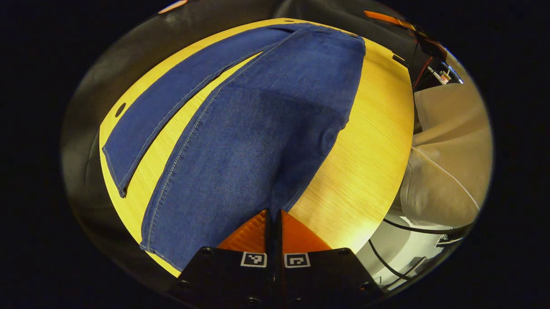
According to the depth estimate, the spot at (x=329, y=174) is 6.2 inches from the camera.
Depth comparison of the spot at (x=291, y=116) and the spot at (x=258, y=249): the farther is the spot at (x=291, y=116).
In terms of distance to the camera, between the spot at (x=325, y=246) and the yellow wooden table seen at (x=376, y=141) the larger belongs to the yellow wooden table seen at (x=376, y=141).
